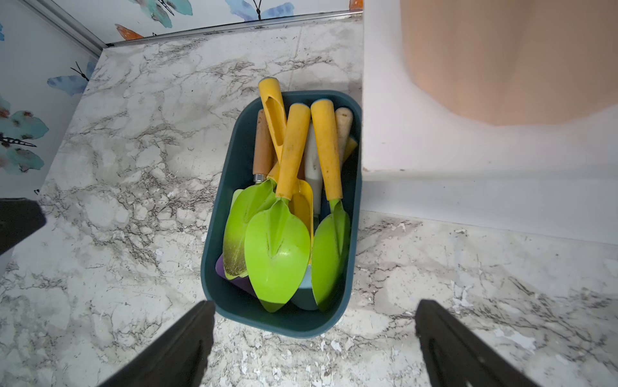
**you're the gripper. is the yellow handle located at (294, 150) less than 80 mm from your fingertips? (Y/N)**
N

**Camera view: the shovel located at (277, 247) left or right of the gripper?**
left

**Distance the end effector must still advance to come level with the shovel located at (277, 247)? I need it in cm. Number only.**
10.1

